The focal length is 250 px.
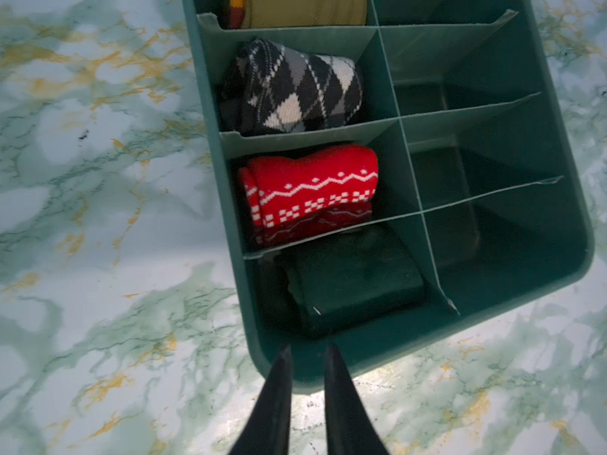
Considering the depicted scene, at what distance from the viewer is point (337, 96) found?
0.524ft

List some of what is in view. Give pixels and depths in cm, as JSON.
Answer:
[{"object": "tray wall", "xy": [360, 356], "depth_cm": 13.4}, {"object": "dark green roll", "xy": [353, 283], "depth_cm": 16.1}, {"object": "red white-patterned roll", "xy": [313, 189], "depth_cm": 15.3}, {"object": "black-and-white diamond roll", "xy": [293, 90], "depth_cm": 14.5}]

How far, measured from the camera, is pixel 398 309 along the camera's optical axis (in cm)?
16.6

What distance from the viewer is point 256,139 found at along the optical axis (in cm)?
13.9

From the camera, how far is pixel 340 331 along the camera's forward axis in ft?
0.515

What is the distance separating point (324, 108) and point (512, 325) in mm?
270

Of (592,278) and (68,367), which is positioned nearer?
(68,367)

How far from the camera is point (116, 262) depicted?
7.15 inches

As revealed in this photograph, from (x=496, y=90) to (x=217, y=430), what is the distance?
12.97 inches

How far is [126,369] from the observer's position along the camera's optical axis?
0.181 metres

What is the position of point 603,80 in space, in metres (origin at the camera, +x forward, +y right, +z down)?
(0.315, 0.392, -0.179)

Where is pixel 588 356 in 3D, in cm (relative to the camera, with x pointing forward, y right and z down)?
(27.8, 30.4, 12.9)

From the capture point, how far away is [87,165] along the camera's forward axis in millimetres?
180

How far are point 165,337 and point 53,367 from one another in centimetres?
6.6

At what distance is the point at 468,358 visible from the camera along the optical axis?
0.797 feet

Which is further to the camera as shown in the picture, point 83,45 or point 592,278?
point 592,278

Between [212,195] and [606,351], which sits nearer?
[212,195]

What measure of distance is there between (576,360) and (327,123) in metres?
0.349
